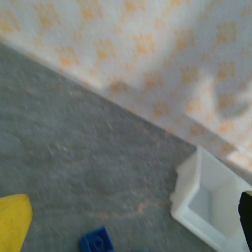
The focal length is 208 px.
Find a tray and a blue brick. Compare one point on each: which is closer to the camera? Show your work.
Tray: at (184, 189), depth: about 38.9 cm
Blue brick: at (95, 242), depth: about 25.8 cm
Comparison: 25.8 < 38.9
Closer: blue brick
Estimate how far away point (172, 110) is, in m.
0.60
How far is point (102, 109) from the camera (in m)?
0.50
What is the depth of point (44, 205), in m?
0.27
